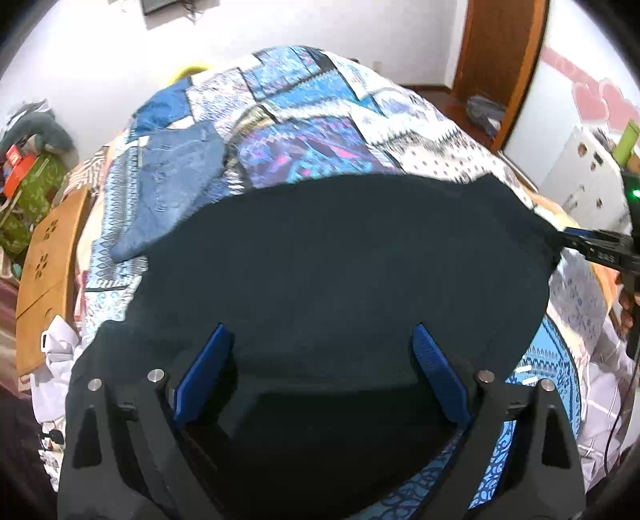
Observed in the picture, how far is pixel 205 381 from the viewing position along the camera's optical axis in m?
0.079

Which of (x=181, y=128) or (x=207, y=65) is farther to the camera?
(x=207, y=65)

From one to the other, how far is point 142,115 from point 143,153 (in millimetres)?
225

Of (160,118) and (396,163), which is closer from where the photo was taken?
(396,163)

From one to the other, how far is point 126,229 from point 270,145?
297 mm

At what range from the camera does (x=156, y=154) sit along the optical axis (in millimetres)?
403

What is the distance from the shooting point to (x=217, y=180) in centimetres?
28.1

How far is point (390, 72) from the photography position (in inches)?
58.26

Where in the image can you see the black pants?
(344,256)

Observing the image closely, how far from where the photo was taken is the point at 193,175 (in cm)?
37.5

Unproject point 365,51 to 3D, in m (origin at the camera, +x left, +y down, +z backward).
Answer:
(-0.309, -1.454, -1.264)

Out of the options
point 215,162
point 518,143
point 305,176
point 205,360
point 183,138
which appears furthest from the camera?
point 518,143

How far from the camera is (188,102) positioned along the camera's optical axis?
48.9 centimetres

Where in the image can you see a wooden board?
[48, 272]

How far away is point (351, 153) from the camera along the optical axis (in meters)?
0.302

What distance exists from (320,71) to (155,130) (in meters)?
0.437

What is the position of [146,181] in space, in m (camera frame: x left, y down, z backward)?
(0.346, -0.152, -0.379)

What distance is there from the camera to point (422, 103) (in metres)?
0.455

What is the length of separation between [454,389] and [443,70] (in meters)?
2.565
